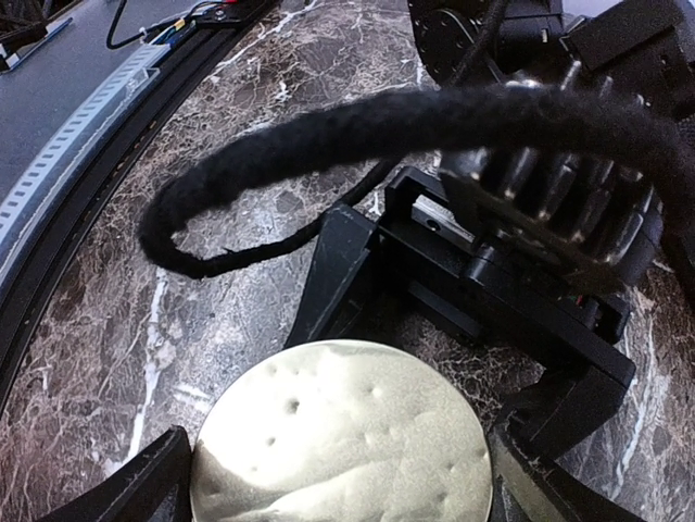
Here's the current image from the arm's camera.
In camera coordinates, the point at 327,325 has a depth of 12.5 centimeters.
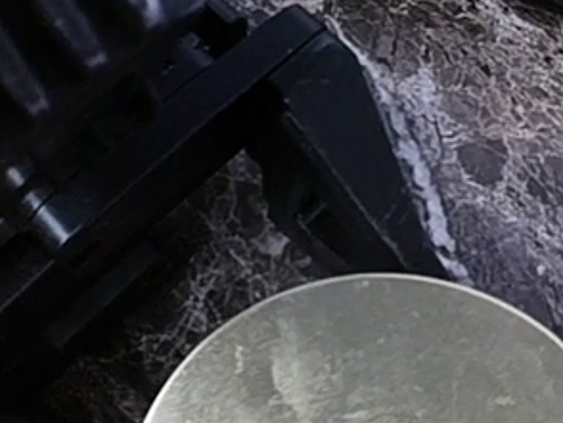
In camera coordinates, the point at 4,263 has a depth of 12.4 centimeters.
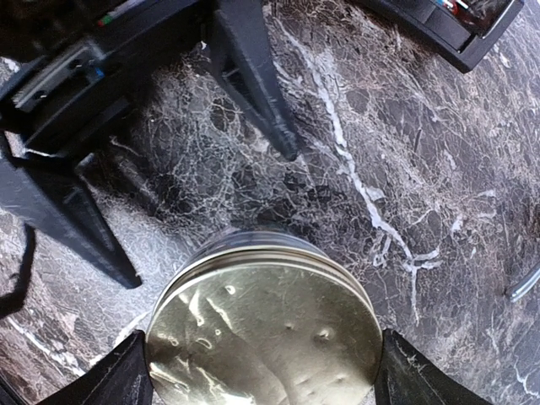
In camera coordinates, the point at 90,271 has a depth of 15.9 centimeters.
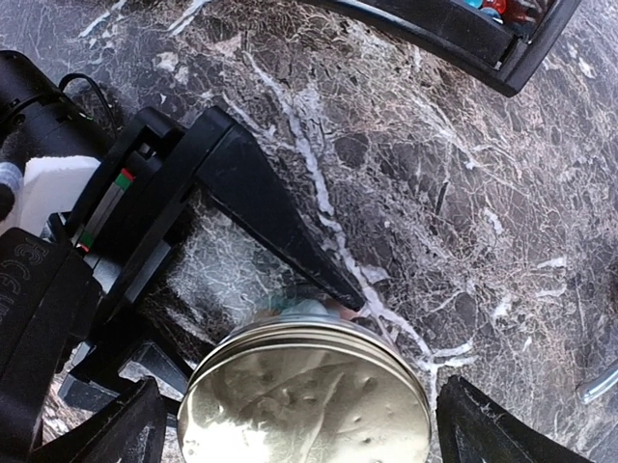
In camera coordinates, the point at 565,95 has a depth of 14.1 centimeters.
